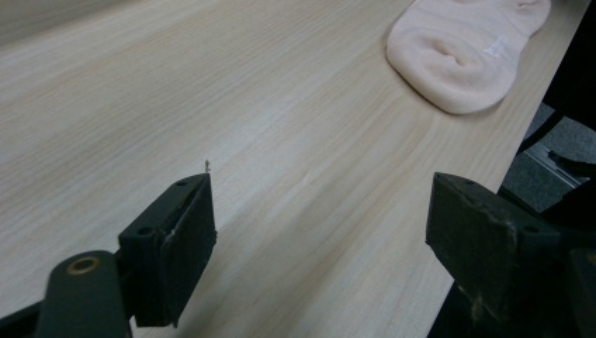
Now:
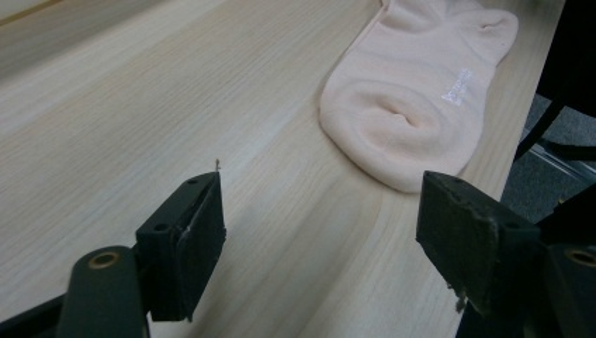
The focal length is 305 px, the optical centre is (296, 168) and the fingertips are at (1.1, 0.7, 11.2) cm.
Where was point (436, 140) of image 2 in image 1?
[479, 76]
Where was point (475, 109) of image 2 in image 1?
[511, 62]
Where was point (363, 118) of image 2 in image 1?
[422, 55]
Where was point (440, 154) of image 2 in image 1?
[482, 88]
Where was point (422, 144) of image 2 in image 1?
[468, 78]
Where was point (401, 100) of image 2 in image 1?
[453, 45]
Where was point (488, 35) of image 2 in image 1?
[524, 13]
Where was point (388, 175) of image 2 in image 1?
[440, 96]
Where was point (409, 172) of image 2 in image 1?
[457, 96]
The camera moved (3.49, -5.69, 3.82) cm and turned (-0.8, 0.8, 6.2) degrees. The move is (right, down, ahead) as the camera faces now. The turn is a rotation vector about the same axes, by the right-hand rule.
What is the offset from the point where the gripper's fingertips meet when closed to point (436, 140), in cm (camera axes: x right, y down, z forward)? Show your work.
Match in image 1: (479, 76)
Lens distortion: small
Without the rotation = (479, 76) rotated by (0.8, -0.8, -6.2) degrees = (463, 53)
Disparity in y = 53 - 140 = -87 px
Pixels from centre = 53 - 168 = -115 px
Depth = (focal length * move down - pixels from centre * move ahead) / disparity = (305 * (-5.69) - (-115) * 3.82) / (-87) = (-1735.45 - (-439.3)) / (-87) = -1296.15 / (-87) = 14.9 cm
Right of the camera = (x - centre x) * depth / focal length = (436 - 296) * 14.9 / 305 = 6.8 cm
Down from the camera = (y - centre y) * depth / focal length = (140 - 168) * 14.9 / 305 = -1.4 cm
Offset = (right, down, depth) - fingertips = (6.8, -1.4, 14.9) - (1.1, 0.7, 11.2) = (5.7, -2.1, 3.7) cm
Would closing now pinch that exact spot? no
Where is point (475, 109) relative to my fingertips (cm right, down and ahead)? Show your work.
Match in image 1: (511, 62)
Lens distortion: small
Without the rotation = (511, 62) rotated by (0.8, -0.8, -6.2) degrees = (493, 36)
Disparity in y = 36 - 109 = -73 px
Pixels from centre = 36 - 168 = -132 px
Depth = (focal length * move down - pixels from centre * move ahead) / disparity = (305 * (-5.69) - (-132) * 3.82) / (-73) = (-1735.45 - (-504.24)) / (-73) = -1231.21 / (-73) = 16.9 cm
Right of the camera = (x - centre x) * depth / focal length = (475 - 296) * 16.9 / 305 = 9.9 cm
Down from the camera = (y - centre y) * depth / focal length = (109 - 168) * 16.9 / 305 = -3.3 cm
Offset = (right, down, depth) - fingertips = (9.9, -3.3, 16.9) - (1.1, 0.7, 11.2) = (8.8, -4.0, 5.7) cm
Would closing now pinch that exact spot? no
